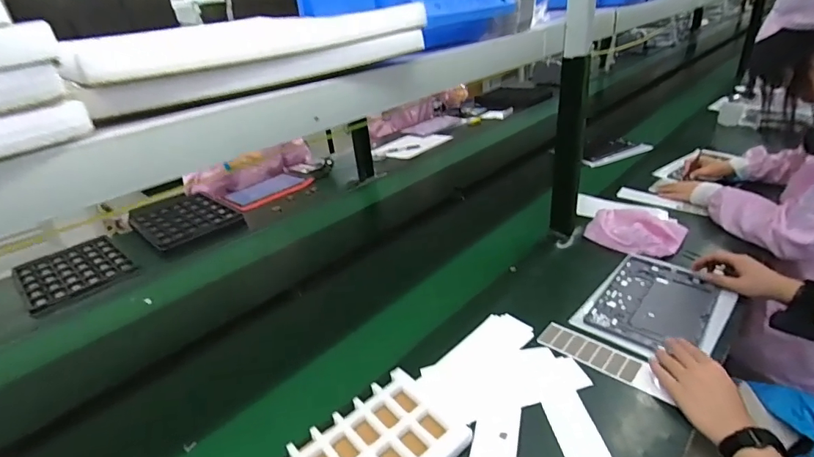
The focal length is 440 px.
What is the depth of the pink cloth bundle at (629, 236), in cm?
102.0
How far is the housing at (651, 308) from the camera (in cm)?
82.8
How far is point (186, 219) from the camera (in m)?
1.298
